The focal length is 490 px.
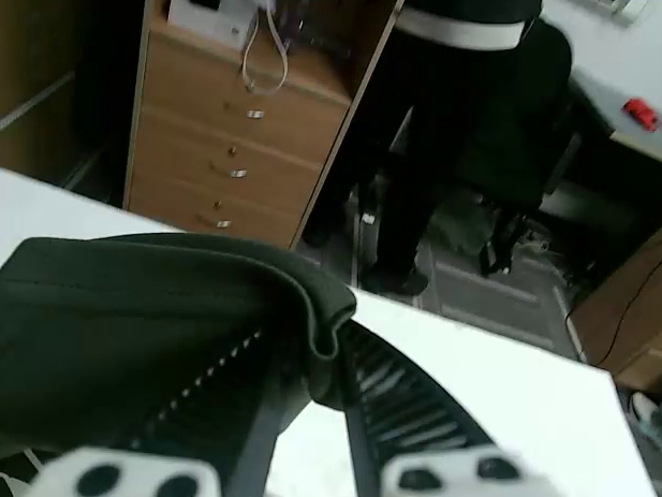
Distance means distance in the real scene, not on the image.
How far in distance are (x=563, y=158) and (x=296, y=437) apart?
1.820 m

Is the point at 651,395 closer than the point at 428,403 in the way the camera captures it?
No

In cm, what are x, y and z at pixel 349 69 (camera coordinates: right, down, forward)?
(5.5, -54.3, 147.4)

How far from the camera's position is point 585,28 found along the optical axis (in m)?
2.078

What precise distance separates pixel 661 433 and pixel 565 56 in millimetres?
1378

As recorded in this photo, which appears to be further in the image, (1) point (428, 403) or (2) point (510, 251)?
(2) point (510, 251)

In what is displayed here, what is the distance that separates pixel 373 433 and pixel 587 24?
8.053 feet

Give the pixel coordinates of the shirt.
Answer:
(140, 315)

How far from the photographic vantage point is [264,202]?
1.510m

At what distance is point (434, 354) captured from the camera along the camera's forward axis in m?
0.565

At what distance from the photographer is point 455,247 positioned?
2.197 meters

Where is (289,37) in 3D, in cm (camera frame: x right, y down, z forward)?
(-12.8, -64.6, 148.7)

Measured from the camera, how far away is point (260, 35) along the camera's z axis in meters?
1.406

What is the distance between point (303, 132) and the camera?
4.515ft

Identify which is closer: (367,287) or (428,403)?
(428,403)

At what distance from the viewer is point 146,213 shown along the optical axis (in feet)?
4.986

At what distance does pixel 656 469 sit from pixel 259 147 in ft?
5.445

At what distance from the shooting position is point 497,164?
5.990ft
